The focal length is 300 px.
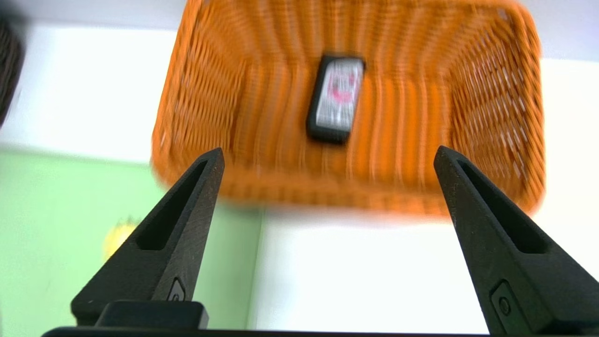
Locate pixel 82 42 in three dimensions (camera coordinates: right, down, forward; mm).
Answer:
(-270, -158, 370)

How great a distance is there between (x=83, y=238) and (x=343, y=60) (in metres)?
0.325

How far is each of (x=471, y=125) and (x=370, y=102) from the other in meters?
0.100

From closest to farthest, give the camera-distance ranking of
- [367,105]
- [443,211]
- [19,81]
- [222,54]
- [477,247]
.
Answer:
[477,247], [443,211], [222,54], [367,105], [19,81]

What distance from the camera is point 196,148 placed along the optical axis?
0.268 m

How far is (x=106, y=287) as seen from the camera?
6.4 cm

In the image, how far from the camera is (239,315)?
282 mm

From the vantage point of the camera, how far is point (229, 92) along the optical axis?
0.316 meters

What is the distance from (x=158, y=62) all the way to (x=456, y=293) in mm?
402

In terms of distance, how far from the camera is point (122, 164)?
1.059ft

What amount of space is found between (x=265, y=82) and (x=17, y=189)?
29.0cm

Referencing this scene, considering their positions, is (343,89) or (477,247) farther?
(343,89)

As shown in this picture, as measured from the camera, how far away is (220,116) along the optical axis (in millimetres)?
305

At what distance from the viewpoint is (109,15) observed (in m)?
0.349

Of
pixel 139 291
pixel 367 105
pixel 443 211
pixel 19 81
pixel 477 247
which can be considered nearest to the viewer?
pixel 139 291

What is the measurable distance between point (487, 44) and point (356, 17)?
119 millimetres

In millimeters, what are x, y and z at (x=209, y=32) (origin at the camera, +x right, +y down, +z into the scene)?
(-85, -127, 278)

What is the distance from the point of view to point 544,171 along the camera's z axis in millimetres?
216

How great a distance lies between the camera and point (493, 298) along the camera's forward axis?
0.079 meters

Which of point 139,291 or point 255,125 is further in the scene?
point 255,125

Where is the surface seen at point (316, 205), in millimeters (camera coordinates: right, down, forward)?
(11, 26, 224)

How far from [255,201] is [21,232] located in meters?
0.271

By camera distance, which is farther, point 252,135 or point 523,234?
point 252,135
